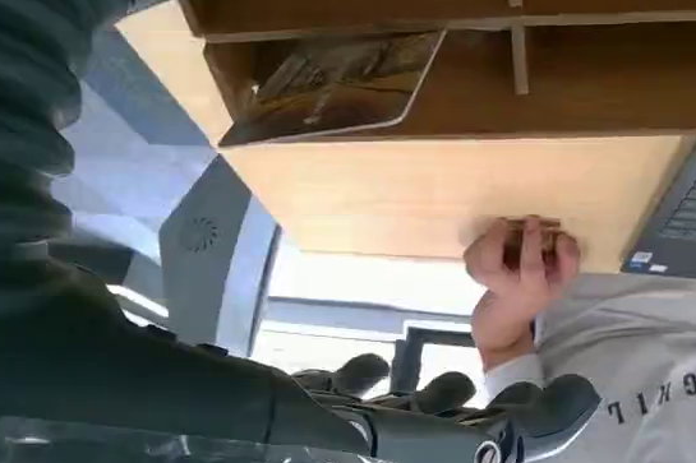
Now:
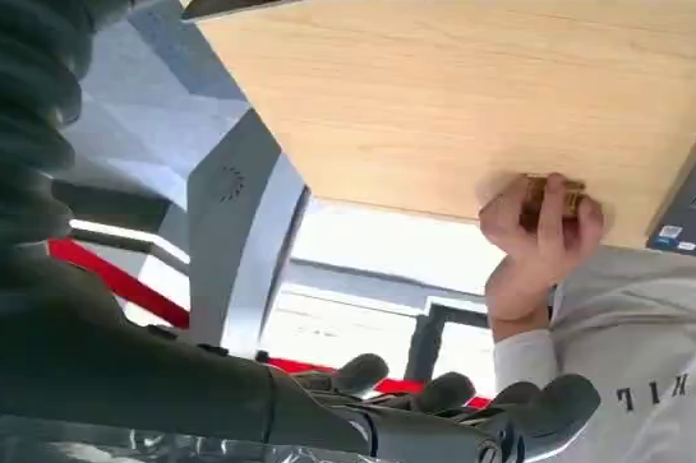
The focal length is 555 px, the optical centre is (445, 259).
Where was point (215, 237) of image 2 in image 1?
[193, 282]
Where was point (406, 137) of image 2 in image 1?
[390, 194]
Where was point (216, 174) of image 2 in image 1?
[188, 225]
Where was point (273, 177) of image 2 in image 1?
[246, 222]
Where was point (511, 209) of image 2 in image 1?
[493, 249]
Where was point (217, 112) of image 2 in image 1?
[179, 160]
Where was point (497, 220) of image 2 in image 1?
[481, 259]
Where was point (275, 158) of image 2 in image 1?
[246, 203]
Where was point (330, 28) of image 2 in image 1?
hidden
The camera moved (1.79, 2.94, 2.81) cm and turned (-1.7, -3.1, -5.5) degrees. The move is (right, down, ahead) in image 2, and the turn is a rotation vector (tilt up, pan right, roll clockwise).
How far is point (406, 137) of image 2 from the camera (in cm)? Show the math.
Match in image 1: (390, 194)
Lens distortion: small
Corrected for the turn = (390, 194) rotated by (1.7, 3.1, 5.5) degrees = (427, 174)
Disparity in y = 174 - 137 = 37 px
Pixels from centre = 174 - 259 = -85 px
Depth = (focal length * move down - pixels from centre * move ahead) / disparity = (555 * 2.94 - (-85) * 2.81) / 37 = (1631.7 - (-238.85)) / 37 = 1870.55 / 37 = 50.6 cm
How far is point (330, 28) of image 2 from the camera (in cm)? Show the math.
Match in image 1: hidden, so can't triangulate
Depth by eye: about 37.6 cm
